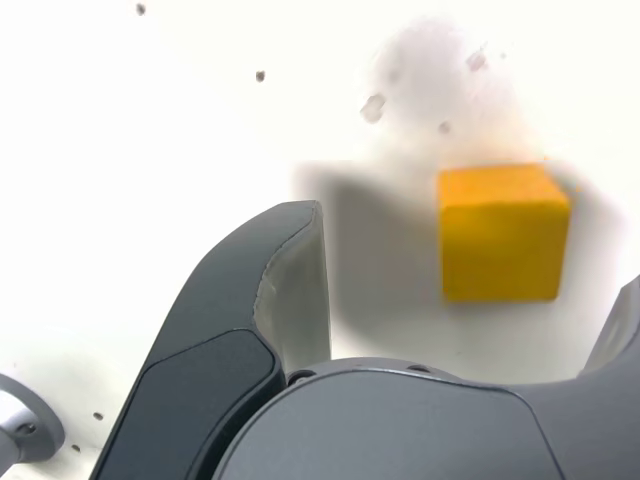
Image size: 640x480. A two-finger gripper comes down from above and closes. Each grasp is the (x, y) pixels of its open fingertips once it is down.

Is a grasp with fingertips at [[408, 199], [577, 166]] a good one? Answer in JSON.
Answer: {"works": true}

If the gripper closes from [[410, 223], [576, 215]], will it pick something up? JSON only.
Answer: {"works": true}

